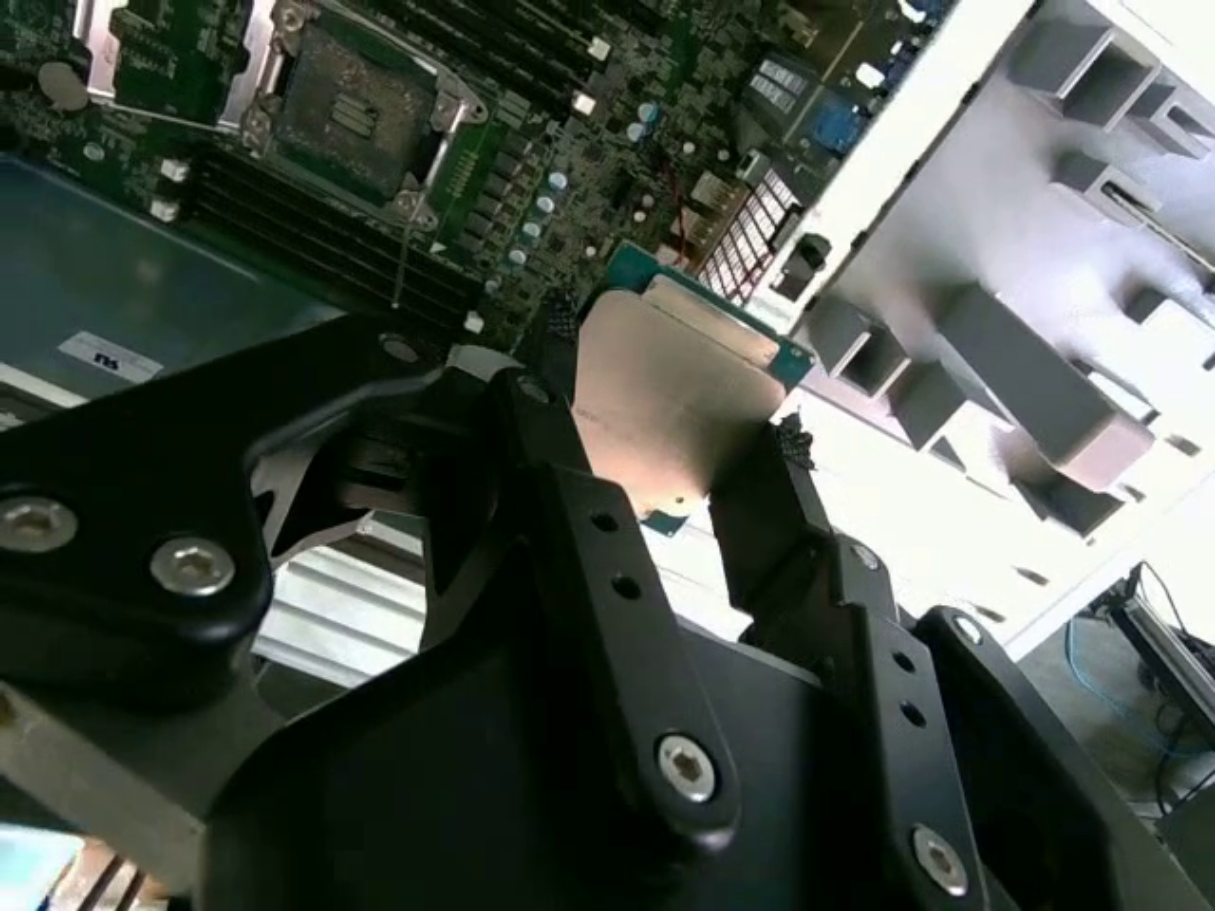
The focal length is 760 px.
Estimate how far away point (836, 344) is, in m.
0.38
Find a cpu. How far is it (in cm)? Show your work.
Pixel: (676, 388)
Edge pixels: (583, 321), (738, 449)
Size in pixels = √((738 - 583)² + (449 - 321)²) = 201 px
Actual size ≈ 4.0 cm
Distance from the camera = focal length × actual size / size in pixels = 760 × 4.0 / 201 = 15.1 cm
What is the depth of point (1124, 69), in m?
0.31
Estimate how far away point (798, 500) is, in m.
0.13
